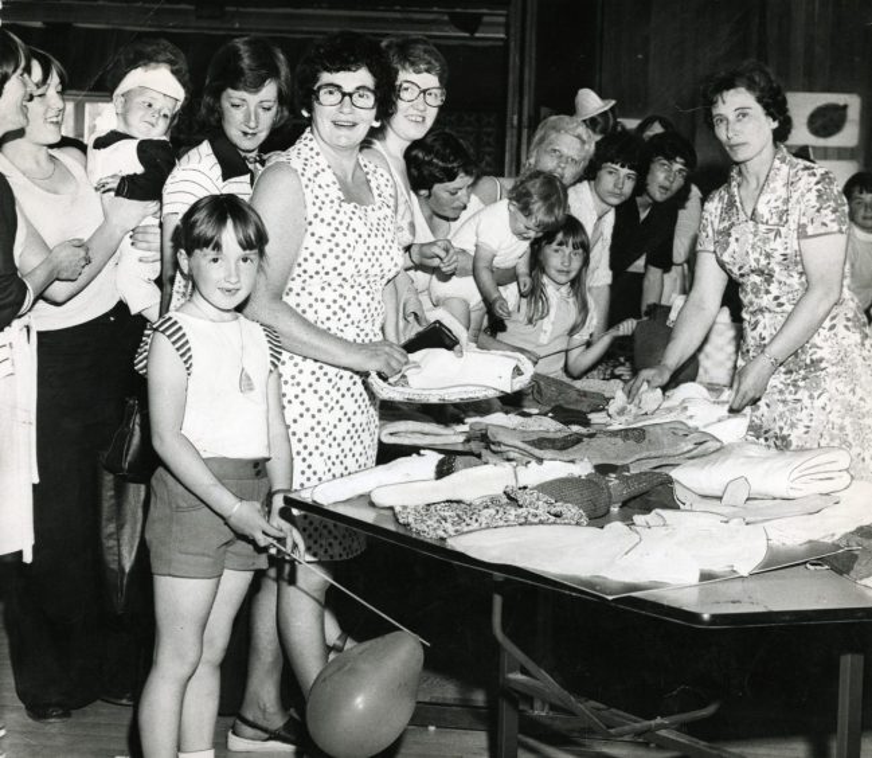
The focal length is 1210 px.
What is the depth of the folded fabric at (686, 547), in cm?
228.7
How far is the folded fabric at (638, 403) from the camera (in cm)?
351.8
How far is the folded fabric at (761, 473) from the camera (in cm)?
264.6
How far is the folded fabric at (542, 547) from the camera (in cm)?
238.1
